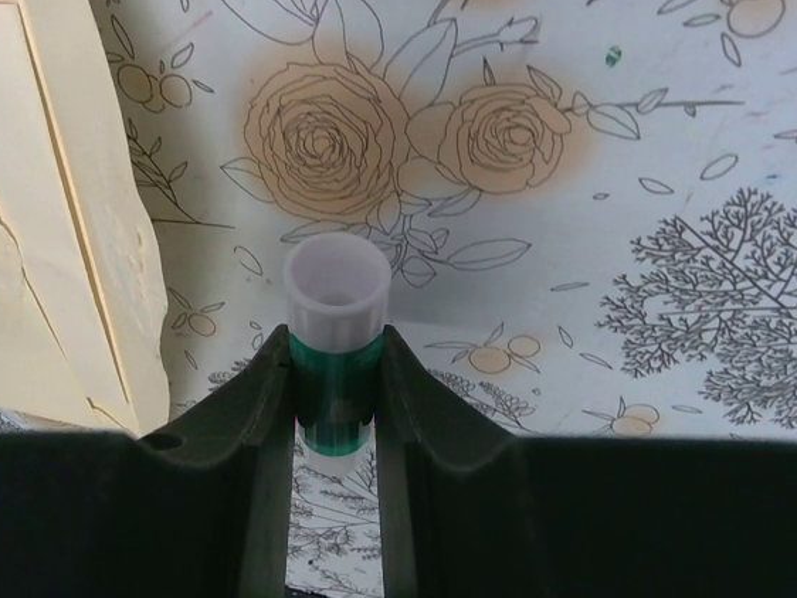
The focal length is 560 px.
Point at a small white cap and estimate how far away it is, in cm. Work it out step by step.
Position in the image: (335, 272)
Opposite edges: (337, 233), (337, 352)
Apparent span = 352 - 233 = 119 px
Physical span ≈ 2.2 cm
Depth = focal length * physical span / apparent span = 560 * 2.2 / 119 = 10.4 cm
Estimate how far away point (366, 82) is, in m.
0.123
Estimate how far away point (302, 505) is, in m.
0.228
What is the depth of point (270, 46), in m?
0.122
